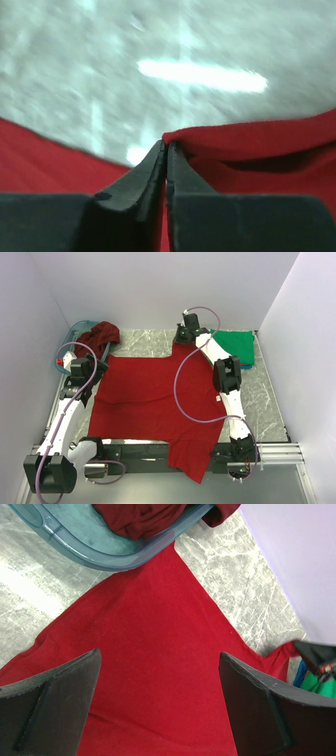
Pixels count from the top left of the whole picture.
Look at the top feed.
From the camera's viewpoint, the closer of the red t-shirt at (x=281, y=138) and the surface at (x=149, y=180) is the surface at (x=149, y=180).
Straight-line distance, the red t-shirt at (x=281, y=138) to the surface at (x=149, y=180): 0.107 meters.
From the surface at (x=238, y=230) to the surface at (x=91, y=180) it is 0.272 meters.
The 3D distance between the surface at (x=5, y=21) and the surface at (x=274, y=97) comes to 0.318 meters.
The distance from the camera to the surface at (x=274, y=97) is 0.187 meters.
The surface at (x=91, y=180) is at a depth of 0.285 meters.
The depth of the surface at (x=171, y=9) is 0.215 meters.
The z-distance from the camera to the surface at (x=238, y=230) is 0.032 meters.
